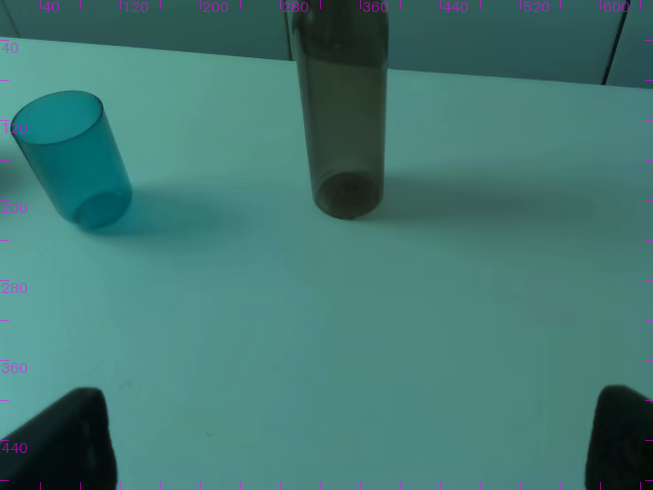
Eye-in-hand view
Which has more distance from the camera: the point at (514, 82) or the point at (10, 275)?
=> the point at (514, 82)
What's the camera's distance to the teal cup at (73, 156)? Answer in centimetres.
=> about 46.2 cm
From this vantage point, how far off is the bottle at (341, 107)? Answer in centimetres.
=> about 42.9 cm
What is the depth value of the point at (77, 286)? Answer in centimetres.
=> about 48.1 cm
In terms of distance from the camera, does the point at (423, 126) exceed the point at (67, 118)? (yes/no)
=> yes
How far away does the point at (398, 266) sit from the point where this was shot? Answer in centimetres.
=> about 47.0 cm
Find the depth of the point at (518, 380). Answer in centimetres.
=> about 39.8 cm
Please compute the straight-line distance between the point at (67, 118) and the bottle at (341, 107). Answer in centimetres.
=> about 22.7 cm
